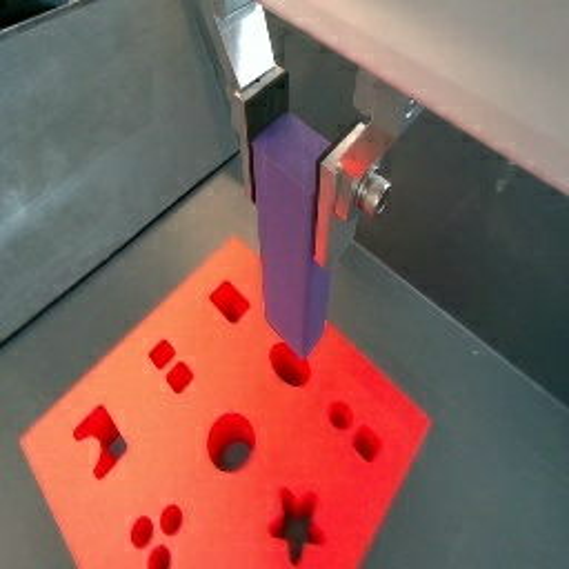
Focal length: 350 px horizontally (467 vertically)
[request] How far away does the point at x=487, y=238 sit from the point where this was shot? Tell me briefly.
[reply] Estimated at 32.5 cm.
[request] Say which is more distant from the camera: the point at x=192, y=183 or the point at x=345, y=303. Tell me briefly.
[reply] The point at x=192, y=183 lies farther out.
[request] Is the point at x=207, y=514 or the point at x=56, y=352 the nearer one? Tell me briefly.
[reply] The point at x=207, y=514 is in front.
[request] Work out how far the point at x=276, y=270 is from the camera's viewpoint. Tell me briefly.
[reply] It's 16.4 cm away.
[request] What is the distance between the point at x=276, y=270 and the point at x=345, y=303, measured point to point? Tell me briefly.
[reply] roughly 23.5 cm
[request] Depth estimate for the point at x=525, y=447, please. Tell me briefly.
[reply] Roughly 31.2 cm.
